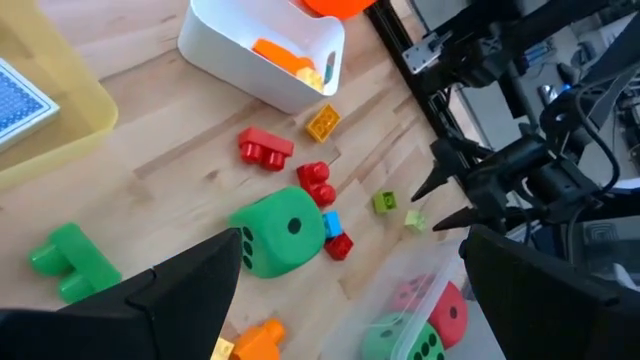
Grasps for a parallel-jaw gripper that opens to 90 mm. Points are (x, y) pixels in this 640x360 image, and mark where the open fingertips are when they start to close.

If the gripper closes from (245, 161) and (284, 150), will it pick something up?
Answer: No

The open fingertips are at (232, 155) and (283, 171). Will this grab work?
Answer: No

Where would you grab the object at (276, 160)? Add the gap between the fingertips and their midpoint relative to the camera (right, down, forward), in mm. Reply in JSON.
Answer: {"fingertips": [[230, 132], [288, 166]], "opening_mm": 87, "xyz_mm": [-79, -42, 416]}

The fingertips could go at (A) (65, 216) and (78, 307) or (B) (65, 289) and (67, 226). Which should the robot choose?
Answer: A

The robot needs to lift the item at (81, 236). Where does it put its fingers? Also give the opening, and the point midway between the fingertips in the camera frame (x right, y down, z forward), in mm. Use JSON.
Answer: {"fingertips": [[34, 290], [107, 242]], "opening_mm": 60, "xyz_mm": [-213, 70, 275]}

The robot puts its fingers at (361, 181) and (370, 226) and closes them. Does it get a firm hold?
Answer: No

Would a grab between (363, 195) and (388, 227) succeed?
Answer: No

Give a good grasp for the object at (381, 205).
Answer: [[372, 183], [390, 220]]

